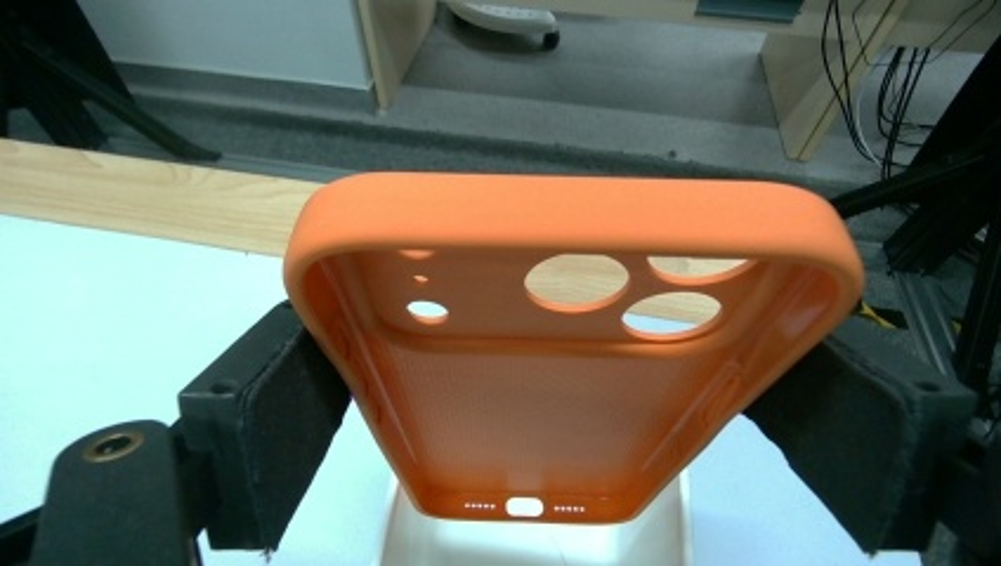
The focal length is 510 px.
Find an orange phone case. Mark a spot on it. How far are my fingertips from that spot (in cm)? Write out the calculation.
Where the fingertips would meet: at (540, 312), depth ≈ 11.2 cm
Orange phone case: at (544, 404), depth ≈ 10.6 cm
Ahead = object depth - fingertip depth = 10.6 - 11.2 = -0.6 cm
Right of the fingertips ≈ 0.0 cm
Down from the fingertips ≈ 1.9 cm
Total distance = sqrt(ahead^2 + right^2 + down^2) = sqrt((-0.6)^2 + 0.0^2 + 1.9^2) = 2.0 cm
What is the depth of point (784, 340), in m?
0.07
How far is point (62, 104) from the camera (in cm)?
128.7
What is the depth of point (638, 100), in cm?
156.4
